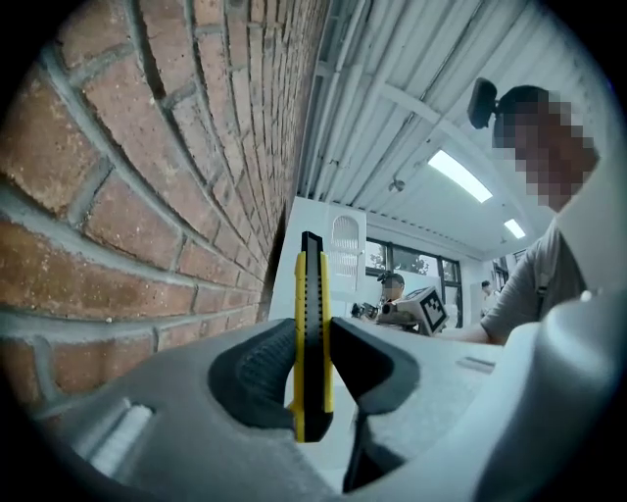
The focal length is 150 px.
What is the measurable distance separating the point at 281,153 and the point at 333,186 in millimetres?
1203

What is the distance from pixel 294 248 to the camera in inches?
34.76

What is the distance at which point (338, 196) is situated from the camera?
2404mm

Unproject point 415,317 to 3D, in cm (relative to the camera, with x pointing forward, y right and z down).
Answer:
(18.4, 15.3, 10.2)

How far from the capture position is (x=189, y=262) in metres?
0.17

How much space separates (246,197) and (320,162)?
1.39 m

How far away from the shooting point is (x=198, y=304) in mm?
194

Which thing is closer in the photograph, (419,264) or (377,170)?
(377,170)

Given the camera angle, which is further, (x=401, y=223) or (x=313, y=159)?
(x=401, y=223)

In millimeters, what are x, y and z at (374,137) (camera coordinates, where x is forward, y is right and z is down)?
(1349, 679, -1229)

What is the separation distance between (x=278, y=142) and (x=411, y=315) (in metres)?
0.61

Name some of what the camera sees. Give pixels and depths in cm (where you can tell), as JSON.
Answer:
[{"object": "brick wall", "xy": [147, 196]}, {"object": "upright yellow-and-black utility knife", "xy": [312, 315], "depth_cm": 10.2}]

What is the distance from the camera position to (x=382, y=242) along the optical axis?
2869mm

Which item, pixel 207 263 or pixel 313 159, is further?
pixel 313 159

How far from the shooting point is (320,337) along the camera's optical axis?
9.8 cm

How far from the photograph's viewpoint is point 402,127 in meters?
1.17

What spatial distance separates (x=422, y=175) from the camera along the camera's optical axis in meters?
1.61

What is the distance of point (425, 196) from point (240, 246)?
8.722 ft
